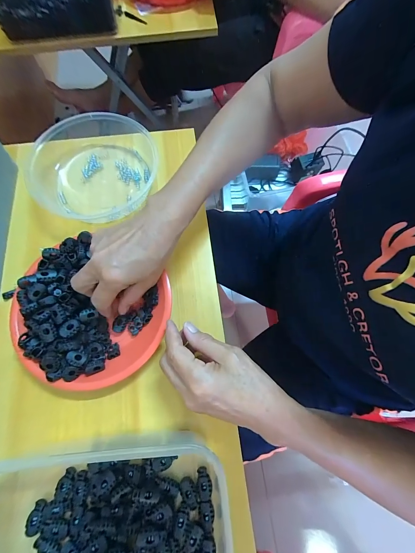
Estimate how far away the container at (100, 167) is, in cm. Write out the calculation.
Edge pixels: (26, 168), (157, 167)
True size ≈ 20.7 cm
Apparent size = √((157 − 26)² + (168 − 167)²) = 131 px
Focal length ≈ 240 px
Depth = focal length × true size ÷ apparent size = 240 × 20.7 ÷ 131 = 37.9 cm
